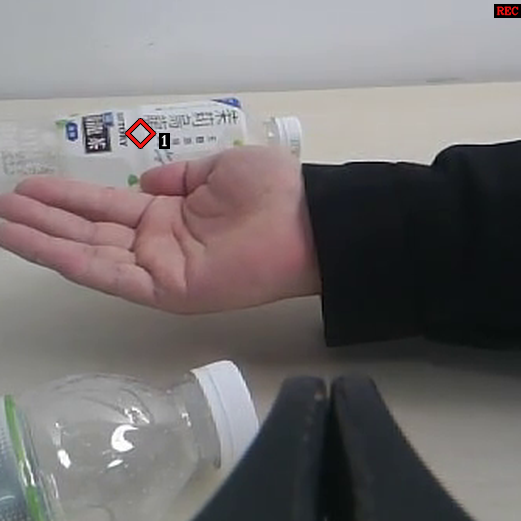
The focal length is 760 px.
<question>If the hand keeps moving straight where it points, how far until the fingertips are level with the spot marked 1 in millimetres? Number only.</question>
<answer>378</answer>
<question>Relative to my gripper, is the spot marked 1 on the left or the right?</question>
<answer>left</answer>
